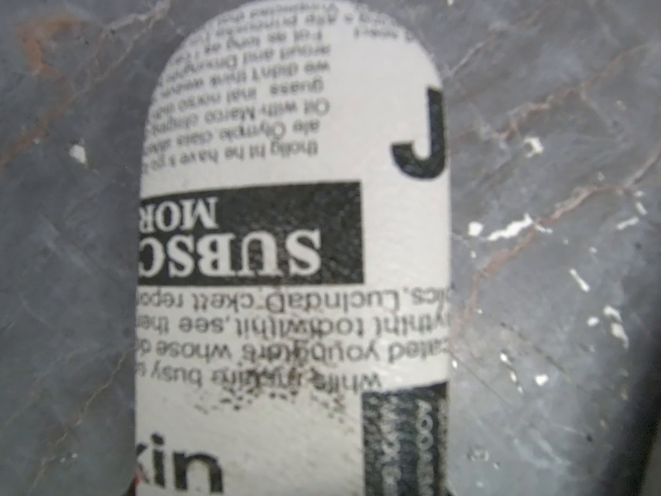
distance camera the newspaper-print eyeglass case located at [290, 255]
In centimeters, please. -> 6.2 cm
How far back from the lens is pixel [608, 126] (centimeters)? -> 11.6 cm
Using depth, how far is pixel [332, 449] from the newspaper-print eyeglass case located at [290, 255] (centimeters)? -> 3.1 cm
